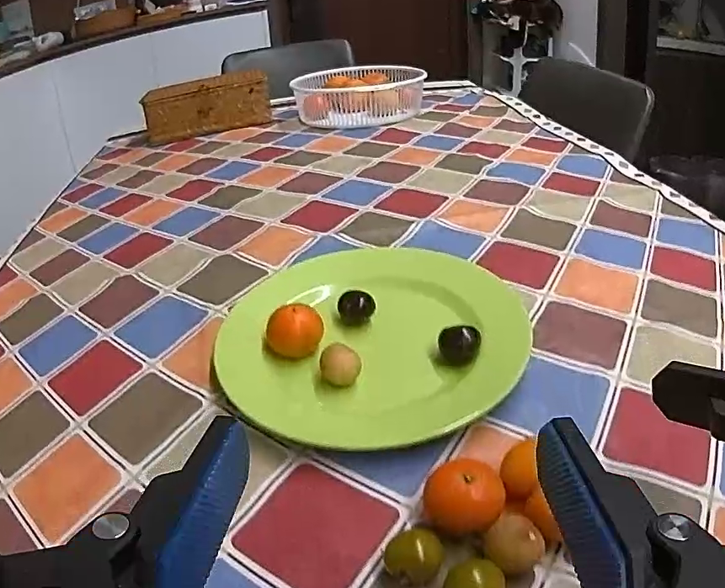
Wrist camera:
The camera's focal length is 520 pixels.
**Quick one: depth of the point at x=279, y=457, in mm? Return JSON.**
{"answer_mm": 294}

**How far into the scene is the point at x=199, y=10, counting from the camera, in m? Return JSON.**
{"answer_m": 1.792}

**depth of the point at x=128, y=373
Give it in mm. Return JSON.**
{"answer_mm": 369}

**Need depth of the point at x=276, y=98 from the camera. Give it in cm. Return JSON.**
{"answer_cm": 125.7}

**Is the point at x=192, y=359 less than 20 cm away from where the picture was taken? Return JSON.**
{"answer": false}

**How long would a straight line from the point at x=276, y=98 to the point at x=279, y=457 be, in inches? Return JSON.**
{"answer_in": 45.2}

